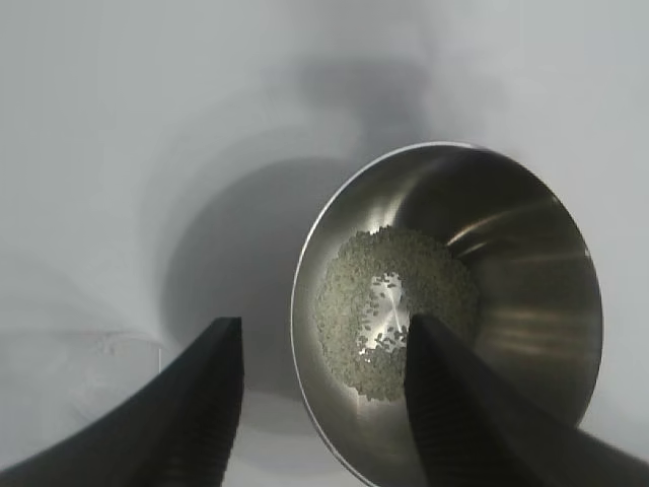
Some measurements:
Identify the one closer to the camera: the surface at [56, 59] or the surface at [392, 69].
surface at [56, 59]
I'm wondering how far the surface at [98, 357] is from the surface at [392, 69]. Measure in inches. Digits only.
12.3
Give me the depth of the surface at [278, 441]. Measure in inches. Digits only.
14.7
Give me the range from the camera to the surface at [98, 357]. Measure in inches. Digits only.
13.5
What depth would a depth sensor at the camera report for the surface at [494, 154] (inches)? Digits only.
13.5
